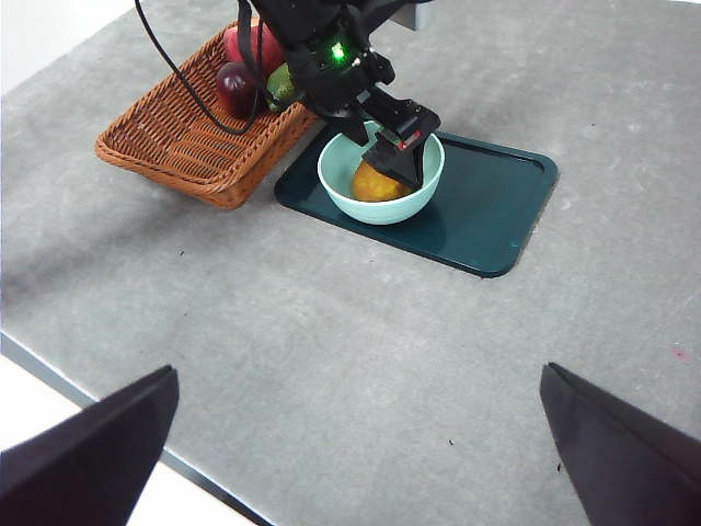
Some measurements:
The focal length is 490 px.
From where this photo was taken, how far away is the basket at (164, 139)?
592 millimeters

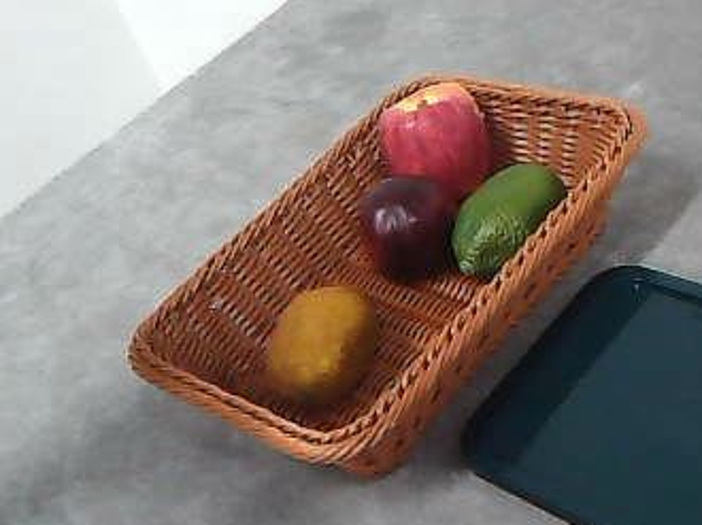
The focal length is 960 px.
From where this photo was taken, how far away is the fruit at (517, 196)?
540 millimeters

